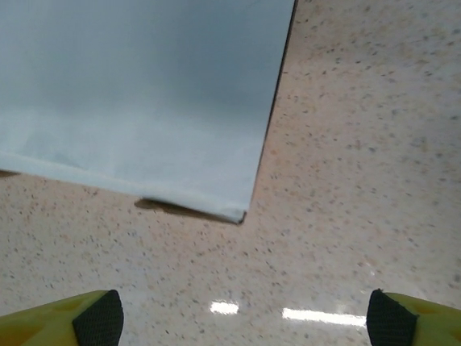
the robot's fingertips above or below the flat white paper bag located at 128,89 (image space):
below
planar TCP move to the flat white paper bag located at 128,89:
left by 5.9 centimeters, up by 4.8 centimeters
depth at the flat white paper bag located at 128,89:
15.7 centimeters
